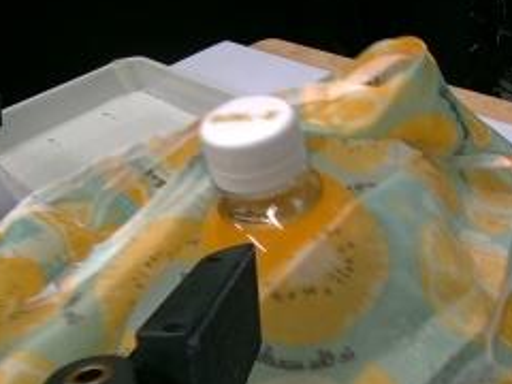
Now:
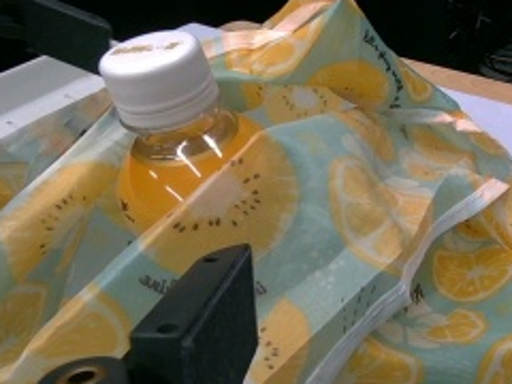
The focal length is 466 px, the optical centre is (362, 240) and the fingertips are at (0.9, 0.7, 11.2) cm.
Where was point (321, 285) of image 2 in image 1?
[409, 352]
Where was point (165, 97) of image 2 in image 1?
[262, 165]
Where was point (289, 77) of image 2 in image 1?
[368, 133]
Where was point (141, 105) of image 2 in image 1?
[240, 173]
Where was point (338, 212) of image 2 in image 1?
[427, 280]
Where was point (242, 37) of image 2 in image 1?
[317, 89]
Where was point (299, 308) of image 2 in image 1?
[388, 375]
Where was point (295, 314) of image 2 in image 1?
[384, 381]
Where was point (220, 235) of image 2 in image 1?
[315, 303]
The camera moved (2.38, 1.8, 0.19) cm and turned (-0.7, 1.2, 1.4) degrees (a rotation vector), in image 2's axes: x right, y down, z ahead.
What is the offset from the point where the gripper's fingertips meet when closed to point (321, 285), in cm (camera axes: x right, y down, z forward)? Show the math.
In image 1: (409, 352)
Lens distortion: small
With the camera's turn undone = (409, 352) rotated by (0.7, -1.2, -1.4) degrees = (402, 345)
Parallax in x = 402 - 321 = 81 px
Pixels from centre = 402 - 362 = 40 px
Depth = (focal length · move right - pixels from centre · move ahead) / parallax = (466 · 2.38 - 40 · 0.19) / 81 = (1109.08 - 7.6) / 81 = 1101.48 / 81 = 13.6 cm
Right of the camera = (x - centre x) · depth / focal length = (321 - 362) · 13.6 / 466 = -1.2 cm
Down from the camera = (y - centre y) · depth / focal length = (285 - 240) · 13.6 / 466 = 1.3 cm
From the fingertips = (right, down, depth) - fingertips = (-1.2, 1.3, 13.6) - (0.9, 0.7, 11.2) = (-2.1, 0.6, 2.4) cm
Between the fingers? no
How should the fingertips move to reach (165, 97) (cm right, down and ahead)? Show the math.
In image 1: (262, 165)
Lens distortion: small
With the camera's turn undone = (262, 165) rotated by (0.7, -1.2, -1.4) degrees = (250, 161)
Parallax in x = 250 - 165 = 85 px
Pixels from centre = 250 - 362 = -112 px
Depth = (focal length · move right - pixels from centre · move ahead) / parallax = (466 · 2.38 - (-112) · 0.19) / 85 = (1109.08 - (-21.28)) / 85 = 1130.36 / 85 = 13.3 cm
Right of the camera = (x - centre x) · depth / focal length = (165 - 362) · 13.3 / 466 = -5.6 cm
Down from the camera = (y - centre y) · depth / focal length = (97 - 240) · 13.3 / 466 = -4.1 cm
From the fingertips = (right, down, depth) - fingertips = (-5.6, -4.1, 13.3) - (0.9, 0.7, 11.2) = (-6.5, -4.8, 2.1) cm
Between the fingers? no
